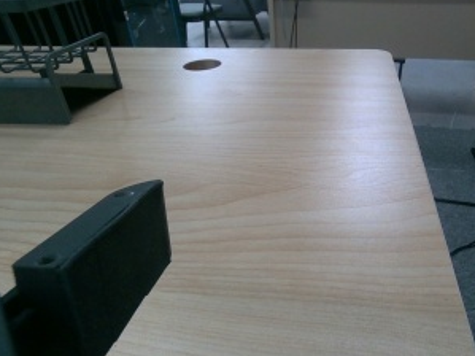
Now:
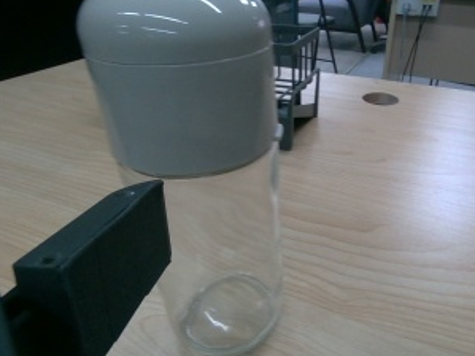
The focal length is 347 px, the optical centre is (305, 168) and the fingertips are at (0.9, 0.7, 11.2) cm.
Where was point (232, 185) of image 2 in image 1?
out of view
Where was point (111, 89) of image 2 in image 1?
out of view
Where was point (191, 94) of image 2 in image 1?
out of view
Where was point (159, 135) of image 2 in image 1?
out of view
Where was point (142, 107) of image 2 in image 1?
out of view
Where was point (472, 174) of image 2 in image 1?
[259, 119]
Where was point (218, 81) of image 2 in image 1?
out of view
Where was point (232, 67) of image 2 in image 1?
out of view
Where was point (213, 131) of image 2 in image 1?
out of view
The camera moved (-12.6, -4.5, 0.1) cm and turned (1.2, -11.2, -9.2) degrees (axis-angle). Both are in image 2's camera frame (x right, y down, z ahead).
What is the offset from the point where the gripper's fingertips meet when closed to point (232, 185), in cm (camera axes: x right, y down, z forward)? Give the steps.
In image 1: out of view, so can't triangulate
Depth ≈ 14.0 cm
Right of the camera = (x - centre x) × depth / focal length = (232 - 305) × 14.0 / 347 = -2.9 cm
Down from the camera = (y - centre y) × depth / focal length = (185 - 168) × 14.0 / 347 = 0.7 cm
From the fingertips = (right, down, depth) - fingertips = (-2.9, 0.7, 14.0) - (0.9, 0.7, 11.2) = (-3.8, 0.0, 2.8) cm
Between the fingers? no
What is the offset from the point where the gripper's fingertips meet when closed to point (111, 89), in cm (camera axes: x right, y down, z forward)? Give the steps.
In image 1: out of view, so can't triangulate
Depth ≈ 12.1 cm
Right of the camera = (x - centre x) × depth / focal length = (111 - 305) × 12.1 / 347 = -6.8 cm
Down from the camera = (y - centre y) × depth / focal length = (89 - 168) × 12.1 / 347 = -2.8 cm
From the fingertips = (right, down, depth) - fingertips = (-6.8, -2.8, 12.1) - (0.9, 0.7, 11.2) = (-7.7, -3.5, 0.9) cm
Between the fingers? no
